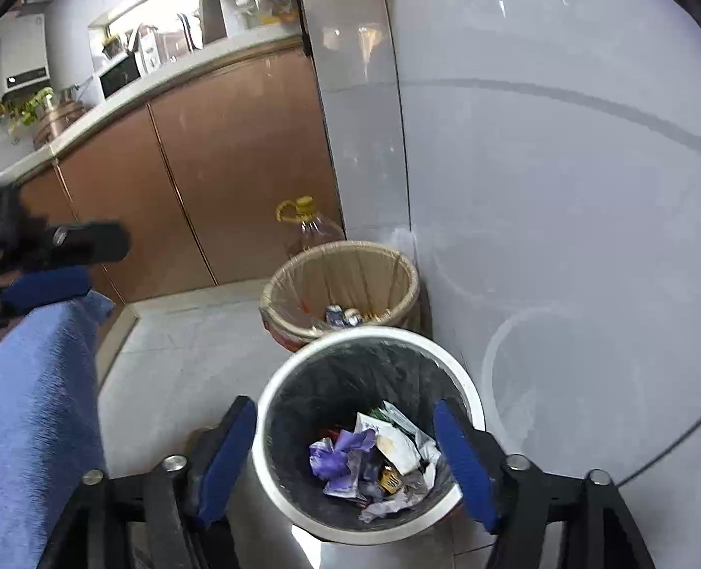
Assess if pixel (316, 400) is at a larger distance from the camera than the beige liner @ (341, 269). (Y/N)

N

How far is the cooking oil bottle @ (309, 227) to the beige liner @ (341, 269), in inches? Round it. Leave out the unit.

6

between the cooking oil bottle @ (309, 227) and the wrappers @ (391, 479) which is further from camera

cooking oil bottle

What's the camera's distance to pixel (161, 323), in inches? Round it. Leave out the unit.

40

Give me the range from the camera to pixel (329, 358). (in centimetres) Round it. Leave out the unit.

37

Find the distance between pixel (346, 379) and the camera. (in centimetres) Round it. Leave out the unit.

40

